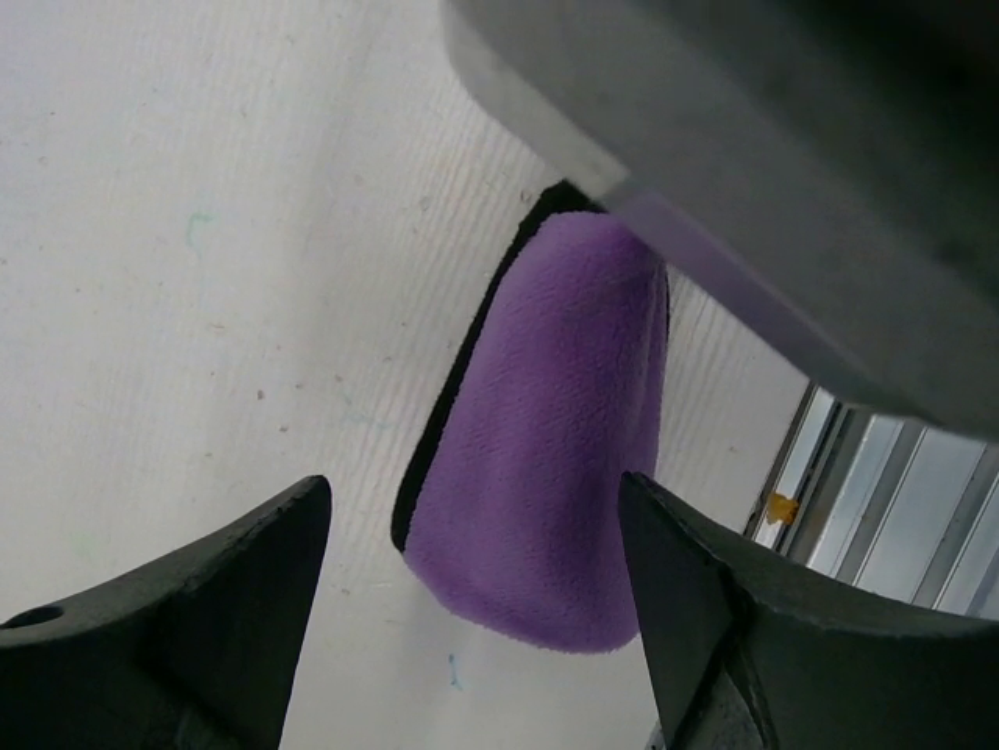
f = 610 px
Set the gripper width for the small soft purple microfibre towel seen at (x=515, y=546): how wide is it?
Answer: Around 6.6 centimetres.
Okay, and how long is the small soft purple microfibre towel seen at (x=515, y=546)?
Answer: Around 12.4 centimetres.
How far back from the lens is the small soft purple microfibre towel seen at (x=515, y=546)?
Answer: Around 17.6 centimetres.
